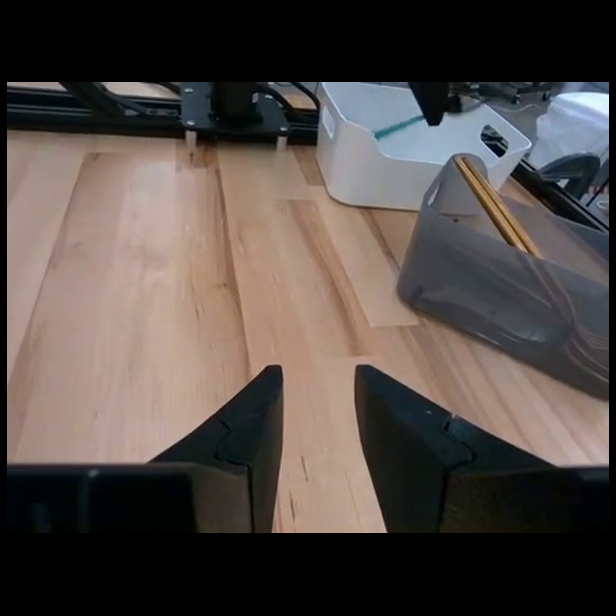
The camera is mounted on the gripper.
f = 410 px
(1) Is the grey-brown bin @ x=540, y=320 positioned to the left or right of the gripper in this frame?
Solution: Right
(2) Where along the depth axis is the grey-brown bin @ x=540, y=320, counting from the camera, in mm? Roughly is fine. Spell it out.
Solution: Two hundred sixty-seven millimetres
